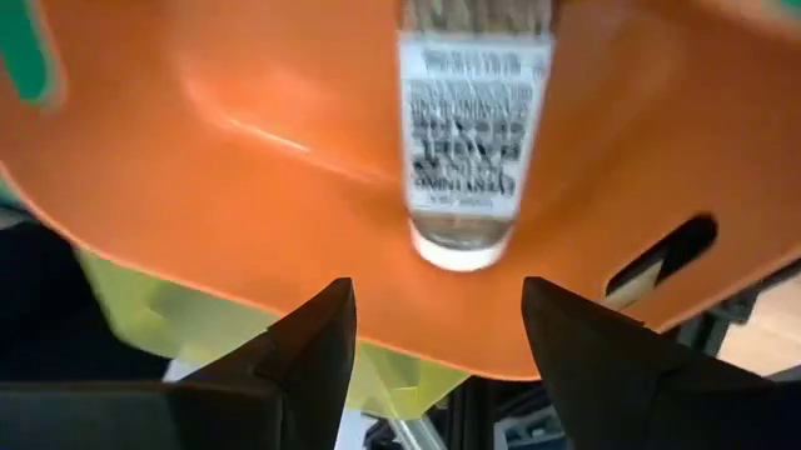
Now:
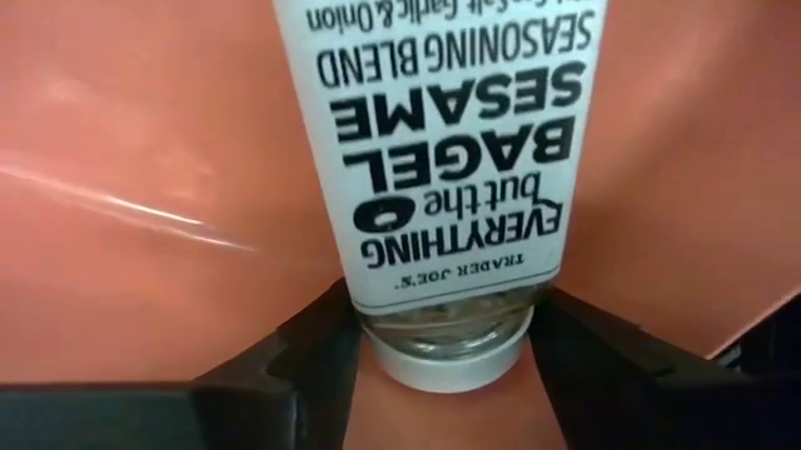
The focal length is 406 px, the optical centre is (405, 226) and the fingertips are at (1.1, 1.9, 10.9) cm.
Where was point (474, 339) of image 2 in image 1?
[467, 241]
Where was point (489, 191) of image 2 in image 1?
[477, 166]
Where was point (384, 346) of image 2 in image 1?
[419, 233]
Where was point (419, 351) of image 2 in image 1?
[437, 240]
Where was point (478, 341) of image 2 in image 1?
[469, 243]
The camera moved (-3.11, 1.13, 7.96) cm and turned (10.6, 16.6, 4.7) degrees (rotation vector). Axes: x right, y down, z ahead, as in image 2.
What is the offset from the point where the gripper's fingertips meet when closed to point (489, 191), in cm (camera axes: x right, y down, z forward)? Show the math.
In image 1: (477, 166)
Lens distortion: small
With the camera's turn undone = (477, 166) rotated by (-10.6, -16.6, -4.7) degrees = (356, 241)
Disparity in x = 356 − 489 = -133 px
Pixels from centre = 356 − 405 = -49 px
Depth = (focal length × move right − pixels from centre × move ahead) / disparity = (406 × (-3.11) − (-49) × 7.96) / (-133) = (-1262.66 − (-390.04)) / (-133) = -872.62 / (-133) = 6.6 cm
Right of the camera = (x − centre x) × depth / focal length = (489 − 405) × 6.6 / 406 = 1.4 cm
Down from the camera = (y − centre y) × depth / focal length = (191 − 226) × 6.6 / 406 = -0.6 cm
Offset = (right, down, depth) − fingertips = (1.4, -0.6, 6.6) − (1.1, 1.9, 10.9) = (0.3, -2.5, -4.3) cm
If I closed now, would that point be between the fingertips? no
